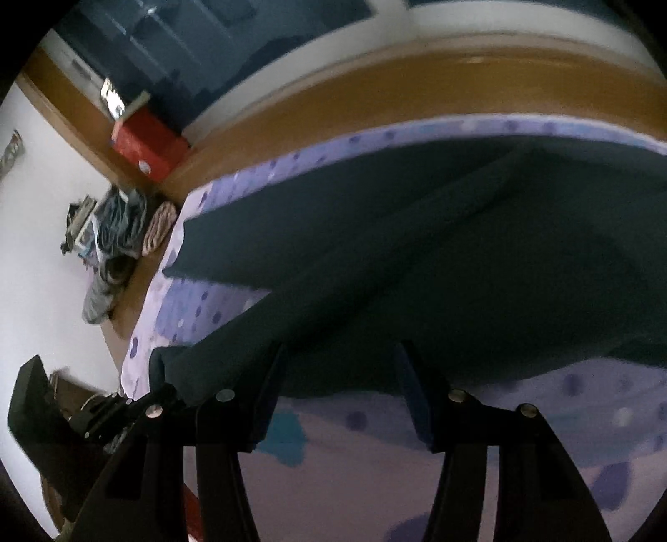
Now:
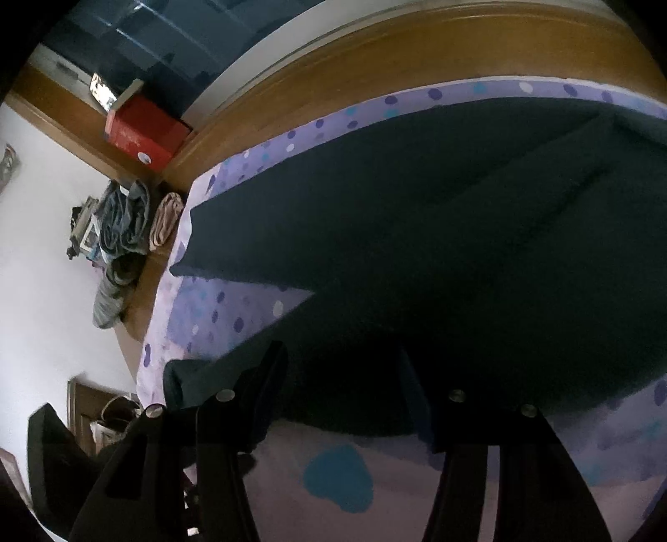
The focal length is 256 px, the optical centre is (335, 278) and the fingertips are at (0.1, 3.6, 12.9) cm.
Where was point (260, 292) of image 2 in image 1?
[236, 292]
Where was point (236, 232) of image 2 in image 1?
[221, 244]
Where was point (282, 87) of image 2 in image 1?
[272, 116]
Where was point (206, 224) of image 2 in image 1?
[196, 235]
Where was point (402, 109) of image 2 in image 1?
[363, 147]
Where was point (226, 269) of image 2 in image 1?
[211, 273]
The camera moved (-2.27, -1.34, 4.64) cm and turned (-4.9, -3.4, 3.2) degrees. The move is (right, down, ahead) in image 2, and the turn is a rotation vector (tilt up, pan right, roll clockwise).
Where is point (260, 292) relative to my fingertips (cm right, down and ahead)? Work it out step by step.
Match in image 1: (236, 292)
Lens distortion: small
Corrected for the turn = (236, 292) rotated by (4.9, 3.4, -3.2) degrees = (254, 275)
Parallax in y = 275 - 292 = -17 px
Pixels from centre = 275 - 278 = -3 px
Depth = (focal length * move down - pixels from centre * move ahead) / parallax = (256 * (-1.34) - (-3) * 4.64) / (-17) = (-343.04 - (-13.92)) / (-17) = -329.12 / (-17) = 19.4 cm
Right of the camera = (x - centre x) * depth / focal length = (260 - 335) * 19.4 / 256 = -5.7 cm
Down from the camera = (y - centre y) * depth / focal length = (292 - 278) * 19.4 / 256 = 1.1 cm
From the fingertips = (right, down, depth) - fingertips = (-5.7, 1.1, 19.4) - (0.1, 3.6, 12.9) = (-5.8, -2.5, 6.5) cm
Would closing now pinch that exact spot? no
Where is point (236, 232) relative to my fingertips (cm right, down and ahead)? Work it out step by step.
Match in image 1: (221, 244)
Lens distortion: small
Corrected for the turn = (221, 244) rotated by (4.9, 3.4, -3.2) degrees = (235, 229)
Parallax in y = 229 - 232 = -3 px, too small to triangulate
Depth by eye ≈ 23.3 cm
Right of the camera ≈ -9.5 cm
Down from the camera ≈ -4.4 cm
From the fingertips = (right, down, depth) - fingertips = (-9.5, -4.4, 23.3) - (0.1, 3.6, 12.9) = (-9.6, -8.0, 10.4) cm
Would closing now pinch that exact spot? no
